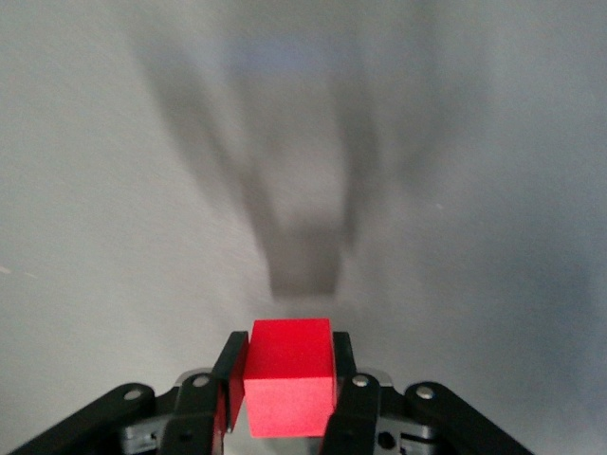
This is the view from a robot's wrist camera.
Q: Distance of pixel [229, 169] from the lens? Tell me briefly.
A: Close to 16.8 cm.
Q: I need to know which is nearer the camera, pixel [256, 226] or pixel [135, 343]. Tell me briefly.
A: It's pixel [256, 226].
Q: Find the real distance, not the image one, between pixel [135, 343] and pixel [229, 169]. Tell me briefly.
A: Roughly 12.0 cm.
